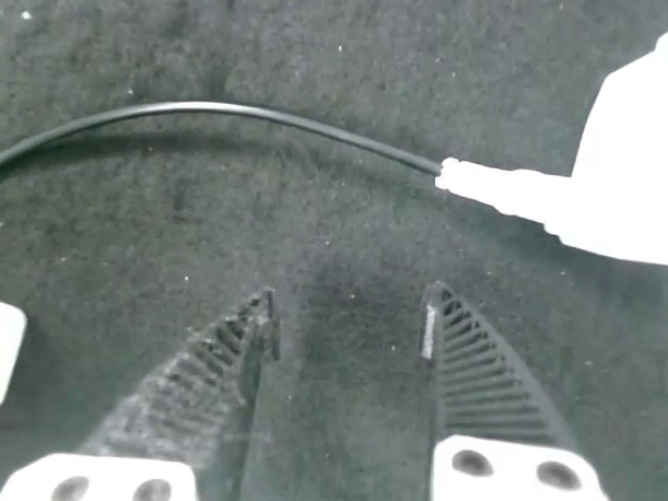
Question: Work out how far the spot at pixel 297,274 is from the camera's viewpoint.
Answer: It's about 13.8 cm away.

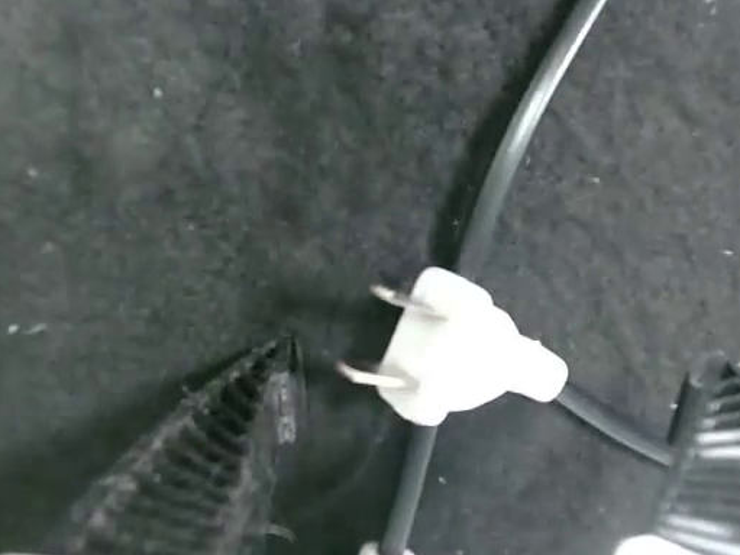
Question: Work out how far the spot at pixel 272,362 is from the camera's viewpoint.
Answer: It's about 11.1 cm away.

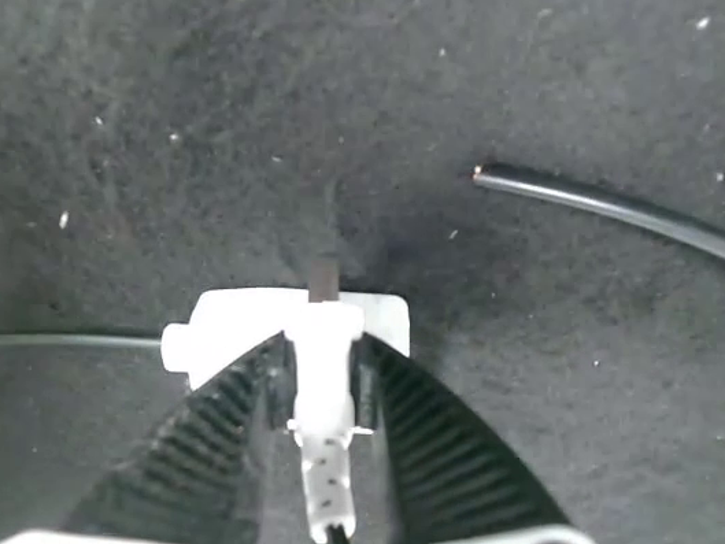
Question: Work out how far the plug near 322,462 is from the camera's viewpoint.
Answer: It's about 12.5 cm away.

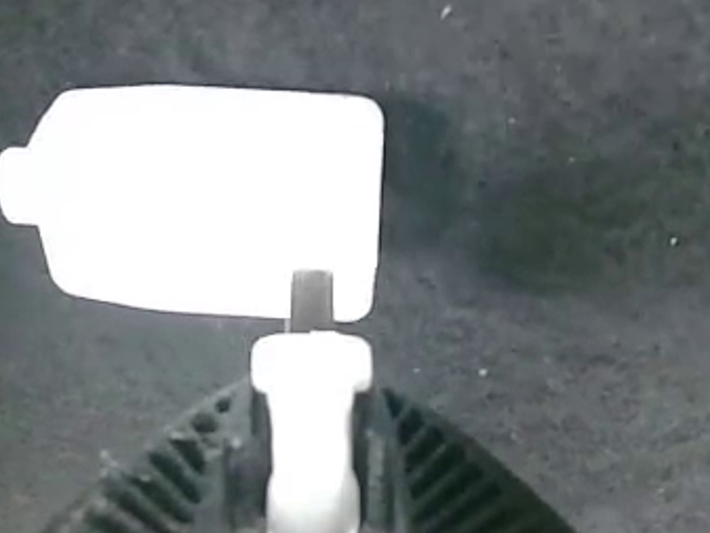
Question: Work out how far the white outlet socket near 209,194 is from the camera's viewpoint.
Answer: It's about 12.9 cm away.

